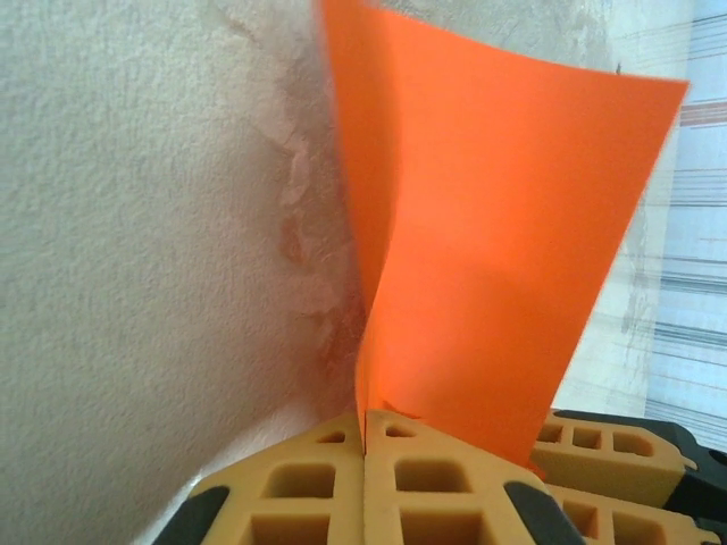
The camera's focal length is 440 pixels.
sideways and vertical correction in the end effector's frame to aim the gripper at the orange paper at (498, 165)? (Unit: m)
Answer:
Right by 0.033 m, up by 0.047 m.
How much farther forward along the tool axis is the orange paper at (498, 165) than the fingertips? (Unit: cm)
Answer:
Approximately 4.1 cm.
